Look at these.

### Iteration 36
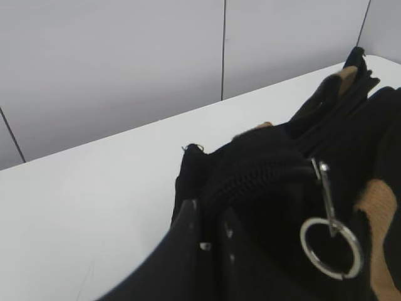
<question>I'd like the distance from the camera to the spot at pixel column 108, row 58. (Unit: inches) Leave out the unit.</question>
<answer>22.4</answer>
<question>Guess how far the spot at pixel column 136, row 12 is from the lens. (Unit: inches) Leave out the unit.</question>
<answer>21.7</answer>
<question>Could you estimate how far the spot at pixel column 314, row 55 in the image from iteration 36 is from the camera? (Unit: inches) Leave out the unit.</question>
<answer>33.1</answer>

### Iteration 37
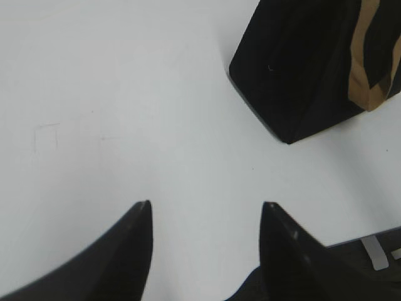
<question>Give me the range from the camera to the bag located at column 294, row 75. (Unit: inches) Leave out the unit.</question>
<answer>14.6</answer>
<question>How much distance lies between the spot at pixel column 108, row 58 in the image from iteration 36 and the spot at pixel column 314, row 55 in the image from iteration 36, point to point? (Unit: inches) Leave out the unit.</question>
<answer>21.9</answer>
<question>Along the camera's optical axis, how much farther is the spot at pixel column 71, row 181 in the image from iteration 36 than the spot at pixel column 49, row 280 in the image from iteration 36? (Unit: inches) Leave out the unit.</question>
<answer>4.8</answer>
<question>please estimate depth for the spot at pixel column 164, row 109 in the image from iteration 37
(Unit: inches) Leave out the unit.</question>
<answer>18.0</answer>
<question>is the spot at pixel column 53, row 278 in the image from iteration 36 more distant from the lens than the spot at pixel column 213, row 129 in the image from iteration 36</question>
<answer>no</answer>
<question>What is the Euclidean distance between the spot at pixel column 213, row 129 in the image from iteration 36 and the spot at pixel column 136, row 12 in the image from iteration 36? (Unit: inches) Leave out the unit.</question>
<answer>9.9</answer>
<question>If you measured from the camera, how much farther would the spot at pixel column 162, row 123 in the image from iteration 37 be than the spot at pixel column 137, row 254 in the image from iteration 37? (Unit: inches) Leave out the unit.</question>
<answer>13.6</answer>
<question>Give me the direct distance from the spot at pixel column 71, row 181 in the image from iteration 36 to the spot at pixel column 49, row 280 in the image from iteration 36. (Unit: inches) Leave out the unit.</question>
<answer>6.0</answer>
